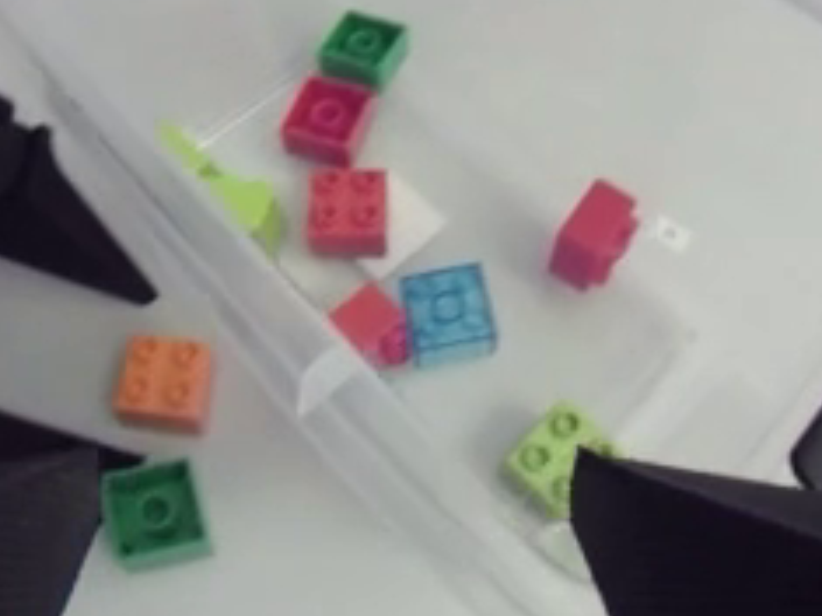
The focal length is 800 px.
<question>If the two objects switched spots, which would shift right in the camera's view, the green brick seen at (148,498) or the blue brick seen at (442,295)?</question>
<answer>the green brick</answer>
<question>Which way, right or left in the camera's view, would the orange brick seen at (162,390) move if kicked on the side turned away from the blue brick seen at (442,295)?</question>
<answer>right</answer>
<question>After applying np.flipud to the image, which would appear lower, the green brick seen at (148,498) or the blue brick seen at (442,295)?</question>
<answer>the blue brick</answer>
